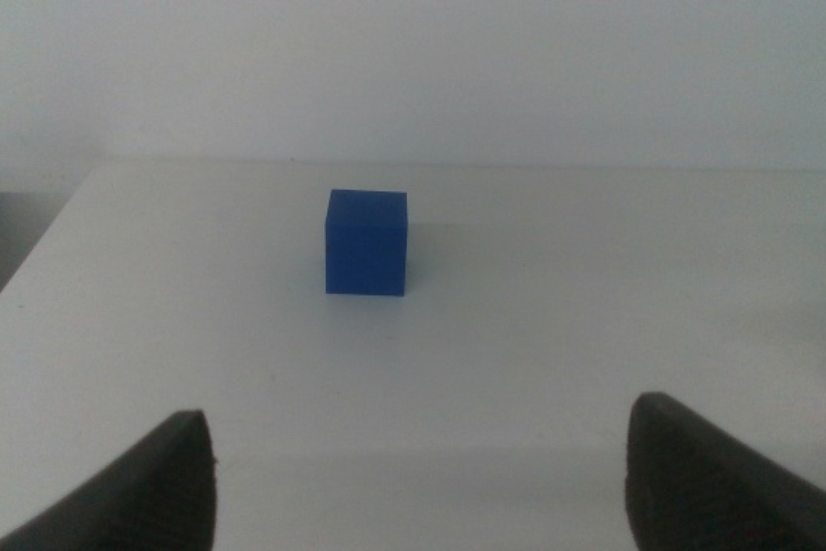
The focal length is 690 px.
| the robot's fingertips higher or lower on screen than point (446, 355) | lower |
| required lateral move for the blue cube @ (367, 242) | left |
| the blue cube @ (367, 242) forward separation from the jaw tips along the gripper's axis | 29 cm |
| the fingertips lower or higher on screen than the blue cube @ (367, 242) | lower |
